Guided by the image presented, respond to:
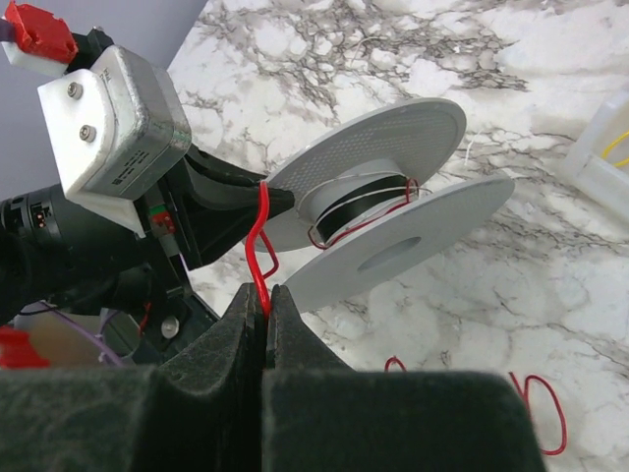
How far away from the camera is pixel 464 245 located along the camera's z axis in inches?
15.98

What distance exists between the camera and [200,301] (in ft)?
1.777

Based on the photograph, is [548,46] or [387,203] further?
[548,46]

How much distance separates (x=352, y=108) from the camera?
50.8 centimetres

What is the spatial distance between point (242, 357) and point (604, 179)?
344 mm

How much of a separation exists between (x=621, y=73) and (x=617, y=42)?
0.101 feet

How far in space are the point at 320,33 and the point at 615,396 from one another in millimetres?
500

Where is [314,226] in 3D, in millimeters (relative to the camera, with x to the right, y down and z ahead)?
(-1, -7, 334)

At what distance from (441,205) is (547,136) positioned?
21.3 centimetres

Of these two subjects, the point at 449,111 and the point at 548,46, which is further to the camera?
the point at 548,46

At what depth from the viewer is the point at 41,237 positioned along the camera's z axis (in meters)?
0.197

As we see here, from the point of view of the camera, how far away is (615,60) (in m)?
0.388

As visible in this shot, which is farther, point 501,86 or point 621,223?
point 501,86

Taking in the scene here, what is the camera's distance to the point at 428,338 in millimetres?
400

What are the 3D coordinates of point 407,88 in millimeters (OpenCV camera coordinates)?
(102, -164, 480)

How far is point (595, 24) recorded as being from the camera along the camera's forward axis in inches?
15.92

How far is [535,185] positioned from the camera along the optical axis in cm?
39.2
